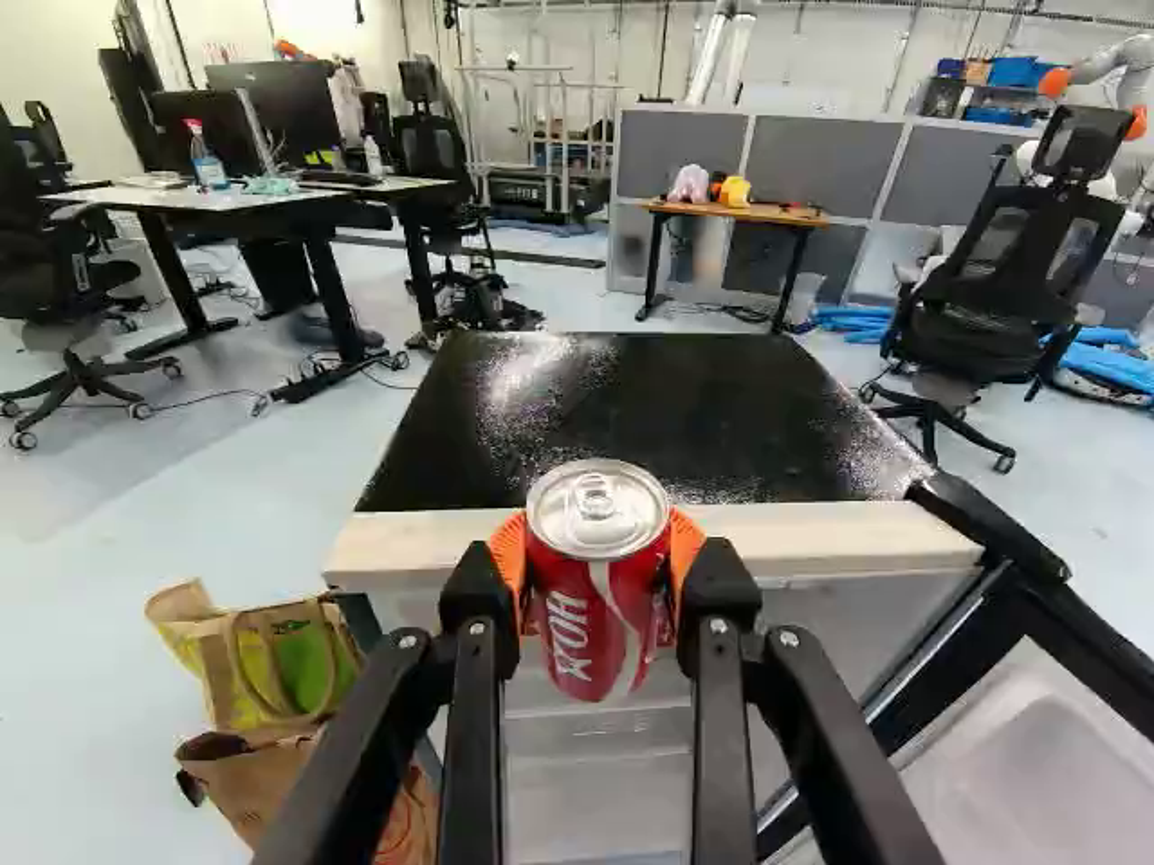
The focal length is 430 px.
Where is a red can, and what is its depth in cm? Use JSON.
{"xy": [606, 622], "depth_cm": 17.2}
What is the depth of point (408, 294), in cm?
321.8
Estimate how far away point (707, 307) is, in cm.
315.8
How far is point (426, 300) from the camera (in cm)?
235.3
